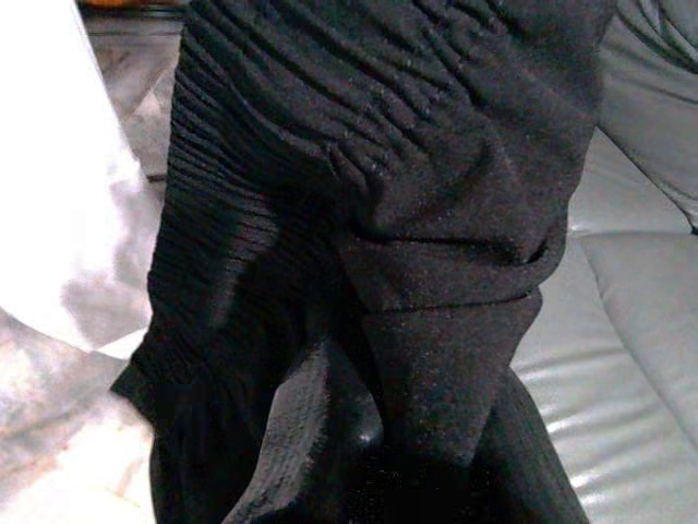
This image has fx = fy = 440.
how far the surface at column 621, row 308 from the ribbed black fabric seen at column 381, row 218
Give it in cm. Digits only.
Answer: 52.8
How far from the camera would you say the ribbed black fabric seen at column 381, row 218 is? Give it in cm. Digits only.
Answer: 6.8
which one closer to camera, the surface at column 456, row 276 or the surface at column 231, row 236?
Answer: surface at column 456, row 276
How distant is the surface at column 670, row 73 from the surface at column 231, row 236? Give it in cm. Digits only.
Answer: 81.8
For the surface at column 508, row 52 and the surface at column 621, row 308, which is farther from the camera?
Answer: surface at column 621, row 308
How far back from the lens is the surface at column 670, row 73? Give it in cm. Digits only.
Answer: 67.5
